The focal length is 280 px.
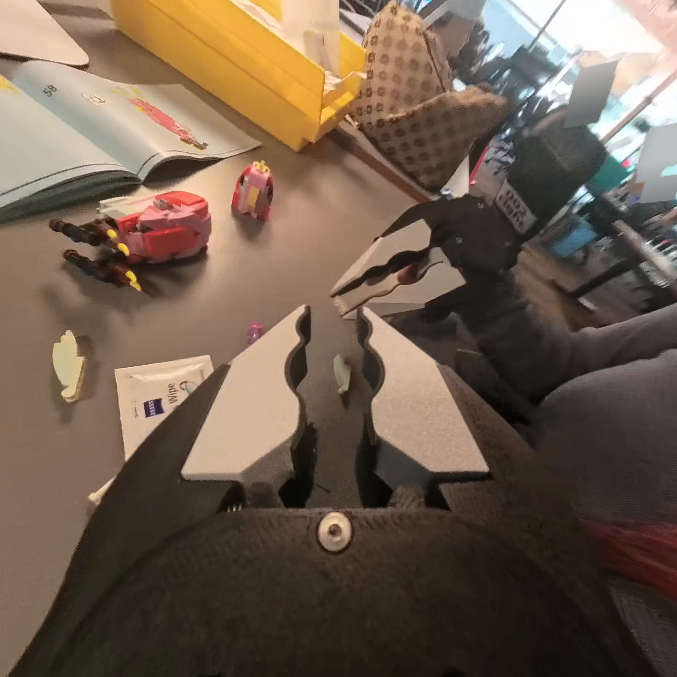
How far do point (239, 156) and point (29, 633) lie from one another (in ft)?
1.31

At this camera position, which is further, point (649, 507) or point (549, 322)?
point (549, 322)

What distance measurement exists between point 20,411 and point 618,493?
34.8cm

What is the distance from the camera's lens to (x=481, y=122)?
0.51m

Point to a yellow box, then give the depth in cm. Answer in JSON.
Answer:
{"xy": [238, 62], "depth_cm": 34.6}

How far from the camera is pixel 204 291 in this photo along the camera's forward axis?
0.704ft

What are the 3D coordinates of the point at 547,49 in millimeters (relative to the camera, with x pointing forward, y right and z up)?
(3942, 2899, 4005)

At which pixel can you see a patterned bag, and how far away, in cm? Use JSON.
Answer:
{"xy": [406, 99], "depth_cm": 50.5}

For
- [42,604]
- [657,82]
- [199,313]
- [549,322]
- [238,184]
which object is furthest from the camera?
[657,82]

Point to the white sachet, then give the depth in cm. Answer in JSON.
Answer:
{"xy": [161, 395], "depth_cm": 16.2}

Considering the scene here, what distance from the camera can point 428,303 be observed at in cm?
22.2

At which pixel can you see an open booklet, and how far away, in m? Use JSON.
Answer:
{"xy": [73, 128], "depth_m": 0.229}

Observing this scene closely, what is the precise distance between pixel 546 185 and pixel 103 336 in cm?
28.7

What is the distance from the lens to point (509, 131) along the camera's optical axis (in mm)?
4671

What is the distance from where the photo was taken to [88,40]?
12.65 inches

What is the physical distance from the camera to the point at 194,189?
27.0 centimetres

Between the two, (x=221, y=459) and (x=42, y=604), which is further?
(x=42, y=604)

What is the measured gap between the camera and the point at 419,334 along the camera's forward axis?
1.016 feet

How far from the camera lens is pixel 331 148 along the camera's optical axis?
0.48 metres

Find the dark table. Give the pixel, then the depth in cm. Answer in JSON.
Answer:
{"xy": [256, 278], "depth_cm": 24.6}

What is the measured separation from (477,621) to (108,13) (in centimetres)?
65.9

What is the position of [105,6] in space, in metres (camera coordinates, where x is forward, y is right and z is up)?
(0.381, -0.312, 0.445)
